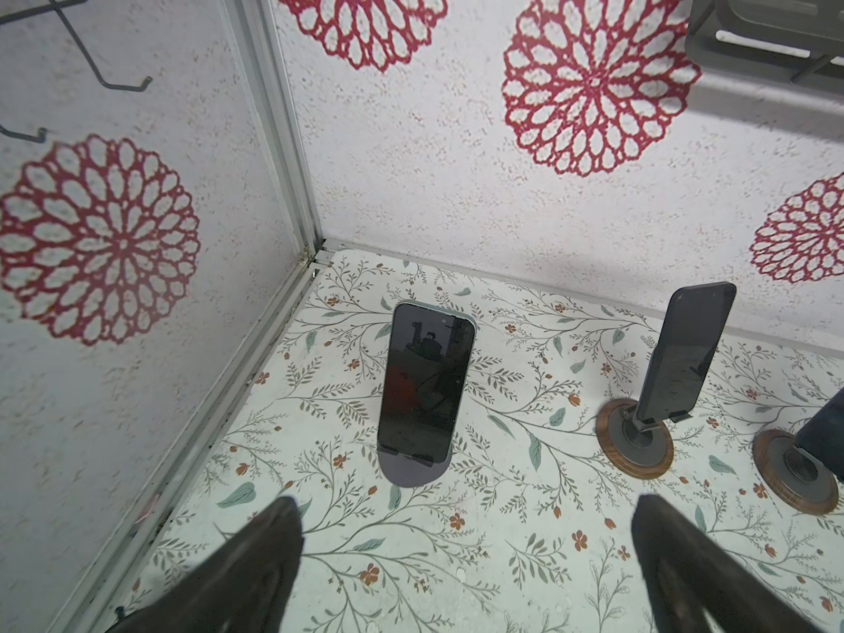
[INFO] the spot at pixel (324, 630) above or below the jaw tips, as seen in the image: below
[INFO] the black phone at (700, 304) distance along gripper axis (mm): 229
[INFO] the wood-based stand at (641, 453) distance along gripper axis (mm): 238
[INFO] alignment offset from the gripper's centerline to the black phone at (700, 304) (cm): right by 21.3, down by 5.0
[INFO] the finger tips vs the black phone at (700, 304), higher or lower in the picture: lower
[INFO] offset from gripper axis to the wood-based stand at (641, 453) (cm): right by 20.2, down by 23.6
